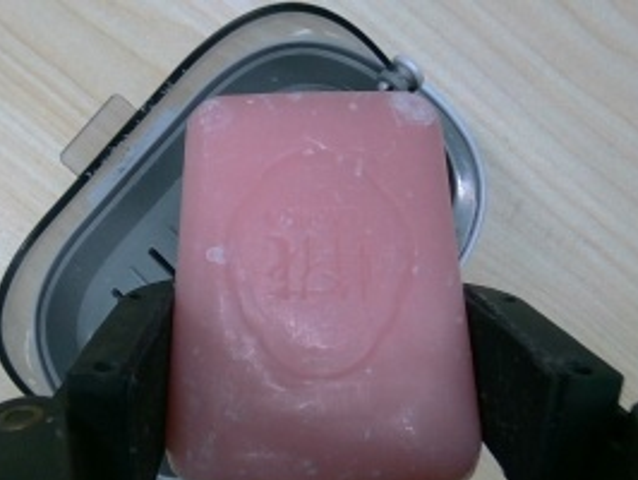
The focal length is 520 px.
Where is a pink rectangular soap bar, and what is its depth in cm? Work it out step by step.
Pixel: (322, 390)
Opposite edges: (176, 287), (461, 287)
Size in pixels = 461 − 176 = 285 px
Real size ≈ 4.9 cm
Distance from the camera = focal length × real size ÷ size in pixels = 520 × 4.9 ÷ 285 = 8.9 cm
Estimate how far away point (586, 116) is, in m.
0.177
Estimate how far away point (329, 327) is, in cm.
8.6
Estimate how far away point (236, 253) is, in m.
0.089
